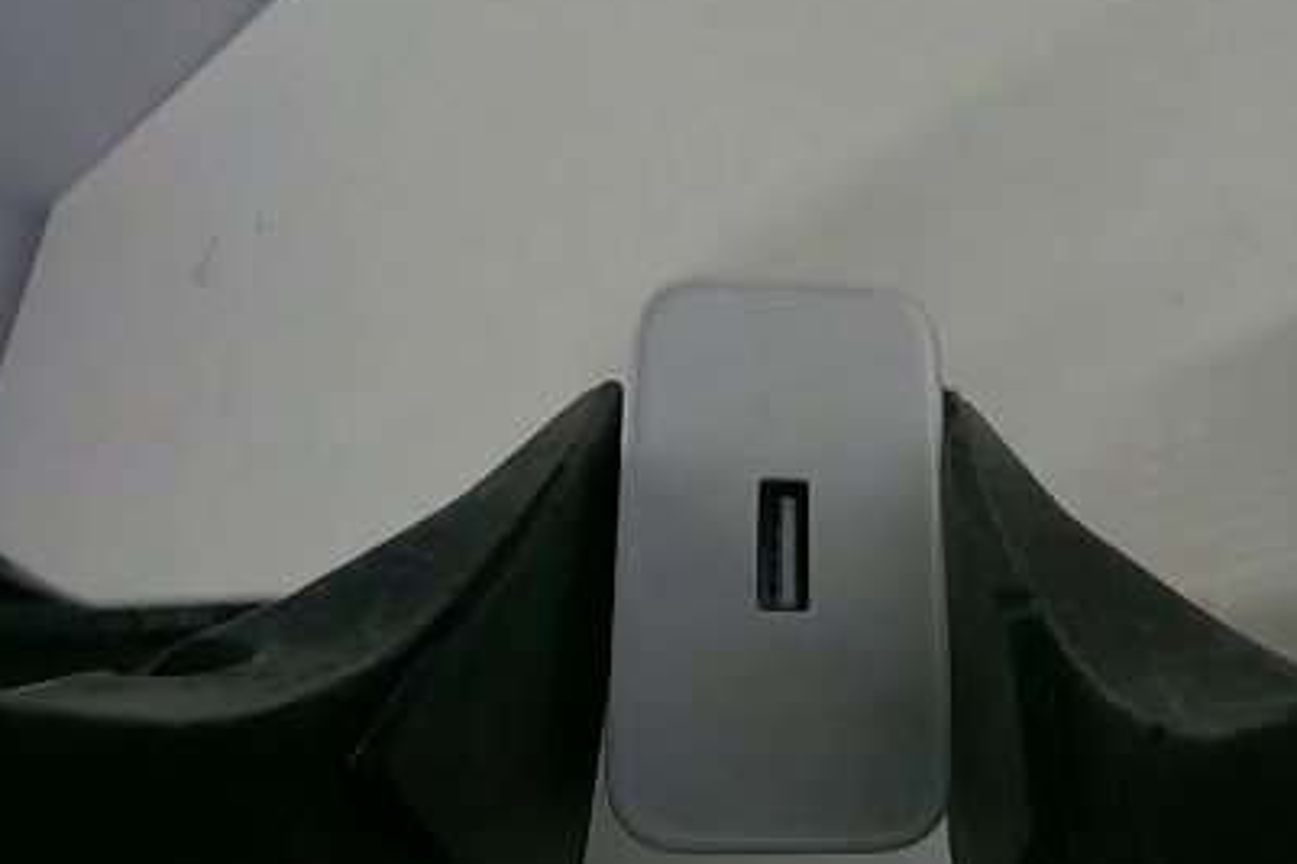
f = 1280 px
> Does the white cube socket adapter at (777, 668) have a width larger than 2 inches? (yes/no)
no
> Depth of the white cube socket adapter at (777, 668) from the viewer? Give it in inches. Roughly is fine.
5
